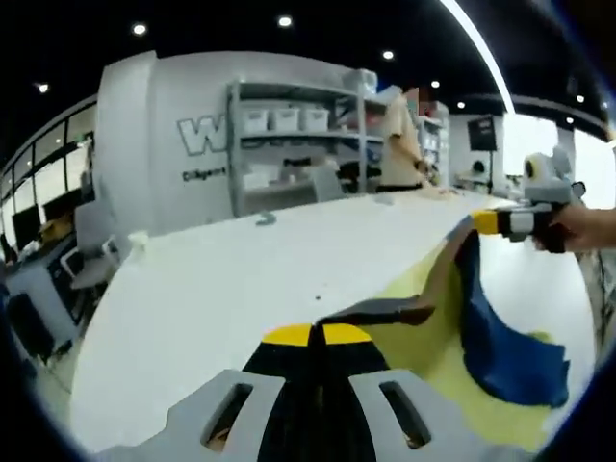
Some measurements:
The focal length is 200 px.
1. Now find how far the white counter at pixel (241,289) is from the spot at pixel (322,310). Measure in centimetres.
16.2 cm
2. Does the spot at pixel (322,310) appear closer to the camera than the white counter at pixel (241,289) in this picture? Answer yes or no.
yes
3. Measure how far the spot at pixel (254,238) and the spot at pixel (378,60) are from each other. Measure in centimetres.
402.2 cm
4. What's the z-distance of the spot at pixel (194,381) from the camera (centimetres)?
17.0 cm
